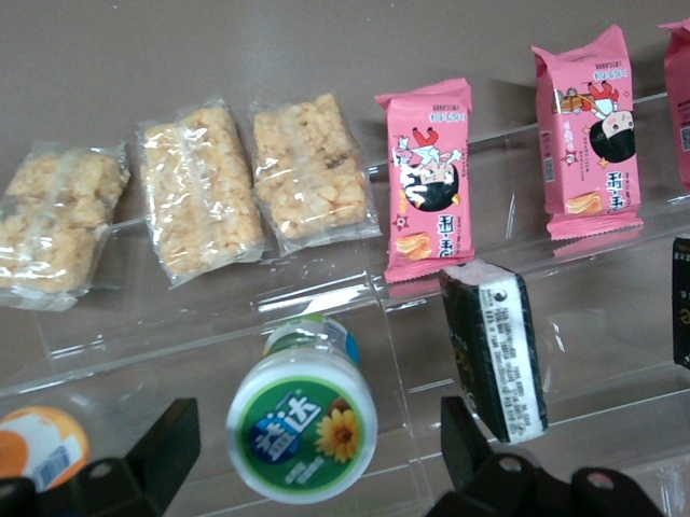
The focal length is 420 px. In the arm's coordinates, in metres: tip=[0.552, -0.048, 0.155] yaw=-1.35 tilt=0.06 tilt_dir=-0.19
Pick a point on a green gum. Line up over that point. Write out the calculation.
Green gum: at (303, 425)
Where the gripper would land: (323, 401)
Offset right in the picture ≈ -0.007 m
Offset up in the picture ≈ -0.006 m
Picture right, in the arm's axes = (cos(yaw), sin(yaw)) = (cos(-1.35), sin(-1.35)) = (0.219, -0.976)
Picture up, in the arm's axes = (-sin(yaw), cos(yaw)) = (0.976, 0.219)
Move = offset right × picture right + offset up × picture up = -0.007 × (0.219, -0.976) + (-0.006) × (0.976, 0.219) = (-0.007, 0.006) m
New position = tip + move = (0.552, -0.048) + (-0.007, 0.006) = (0.545, -0.042) m
Distance to move = √((-0.007)² + 0.006²) = 0.009 m
Lined up before the move (within 0.02 m)? 0.009 < 0.02, so yes
